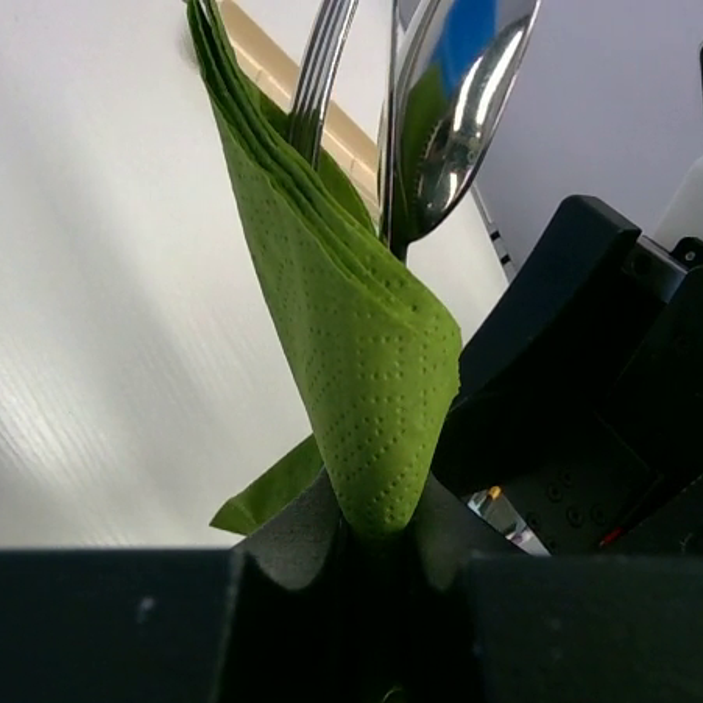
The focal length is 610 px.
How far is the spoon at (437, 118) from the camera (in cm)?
9.5
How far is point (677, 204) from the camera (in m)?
0.16
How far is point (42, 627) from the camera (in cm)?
3.2
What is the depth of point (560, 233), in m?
0.17
